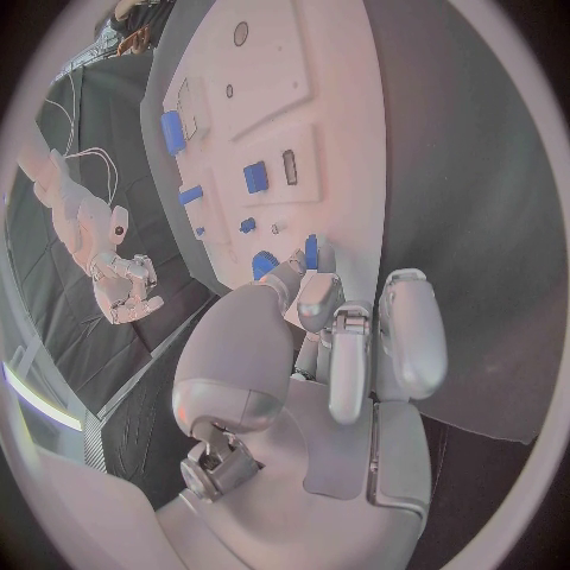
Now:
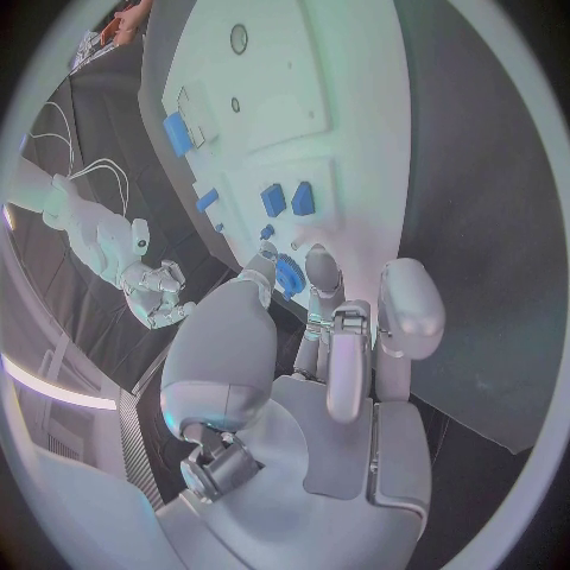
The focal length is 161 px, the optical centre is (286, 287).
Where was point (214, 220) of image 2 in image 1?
[195, 222]
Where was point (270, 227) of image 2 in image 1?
[251, 220]
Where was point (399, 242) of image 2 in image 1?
[384, 198]
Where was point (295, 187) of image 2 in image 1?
[278, 159]
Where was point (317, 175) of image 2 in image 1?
[300, 141]
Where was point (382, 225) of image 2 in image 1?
[366, 182]
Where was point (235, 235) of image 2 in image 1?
[215, 238]
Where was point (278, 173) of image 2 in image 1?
[263, 150]
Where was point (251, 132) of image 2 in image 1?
[240, 114]
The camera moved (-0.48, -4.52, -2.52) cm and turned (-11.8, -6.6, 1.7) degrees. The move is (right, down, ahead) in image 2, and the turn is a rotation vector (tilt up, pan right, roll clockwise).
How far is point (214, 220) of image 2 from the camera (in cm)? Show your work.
Match in image 1: (195, 222)
Lens distortion: too large to triangulate
Estimated depth: about 32.4 cm
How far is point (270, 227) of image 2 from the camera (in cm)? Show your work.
Match in image 1: (251, 220)
Lens distortion: too large to triangulate
Estimated depth: about 21.0 cm
